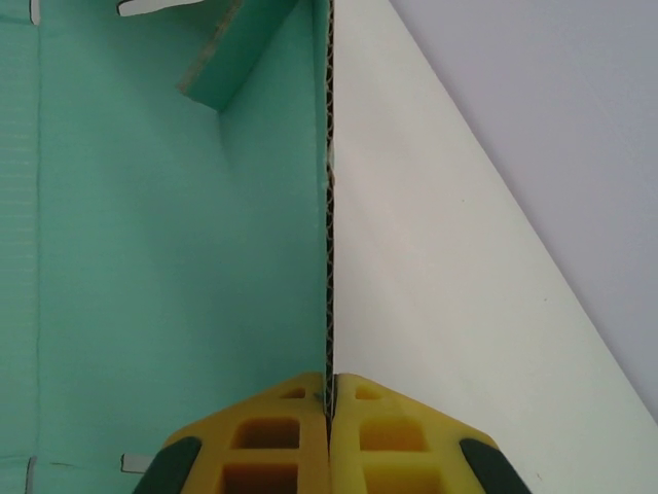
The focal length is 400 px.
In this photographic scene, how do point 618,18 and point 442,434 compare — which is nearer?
point 442,434

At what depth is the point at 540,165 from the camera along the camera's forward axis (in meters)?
0.45

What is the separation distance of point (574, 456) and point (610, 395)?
4.76 inches

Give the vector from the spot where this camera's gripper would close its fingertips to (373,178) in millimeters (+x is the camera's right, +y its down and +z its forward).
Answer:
(34, -91, 234)

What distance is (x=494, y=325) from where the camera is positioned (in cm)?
34.5

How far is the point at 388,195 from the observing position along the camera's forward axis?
33.0cm

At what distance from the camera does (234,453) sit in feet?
0.20

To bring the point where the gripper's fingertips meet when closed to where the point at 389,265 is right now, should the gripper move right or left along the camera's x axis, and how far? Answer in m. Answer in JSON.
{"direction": "right", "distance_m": 0.042}

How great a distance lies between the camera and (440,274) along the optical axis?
329mm

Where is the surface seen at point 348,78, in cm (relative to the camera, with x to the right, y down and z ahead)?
(1.5, -15.3, 36.5)

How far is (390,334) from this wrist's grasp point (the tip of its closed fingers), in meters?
0.18

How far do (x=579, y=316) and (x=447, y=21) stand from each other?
0.37 m

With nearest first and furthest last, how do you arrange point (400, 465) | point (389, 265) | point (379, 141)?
point (400, 465)
point (389, 265)
point (379, 141)

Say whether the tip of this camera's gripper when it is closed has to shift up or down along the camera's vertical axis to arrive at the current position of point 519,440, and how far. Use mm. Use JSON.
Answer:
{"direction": "down", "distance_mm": 113}

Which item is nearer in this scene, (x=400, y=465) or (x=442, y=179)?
(x=400, y=465)

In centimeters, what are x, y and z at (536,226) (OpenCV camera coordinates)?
(24.4, -2.3, 47.6)

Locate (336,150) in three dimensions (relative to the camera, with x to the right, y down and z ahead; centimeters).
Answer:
(0.4, -7.4, 31.3)

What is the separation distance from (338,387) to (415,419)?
0.02 metres

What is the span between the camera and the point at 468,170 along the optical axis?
0.43 meters

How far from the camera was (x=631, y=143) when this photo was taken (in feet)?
1.27

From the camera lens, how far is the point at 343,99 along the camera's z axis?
34.8 centimetres

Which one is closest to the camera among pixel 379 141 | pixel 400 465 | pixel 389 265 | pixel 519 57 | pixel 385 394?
pixel 400 465

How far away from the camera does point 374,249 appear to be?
0.968 ft

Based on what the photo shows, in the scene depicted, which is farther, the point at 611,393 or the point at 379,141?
the point at 611,393

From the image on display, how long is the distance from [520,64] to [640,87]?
111mm

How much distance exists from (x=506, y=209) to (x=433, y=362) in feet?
0.79

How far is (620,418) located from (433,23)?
47.7cm
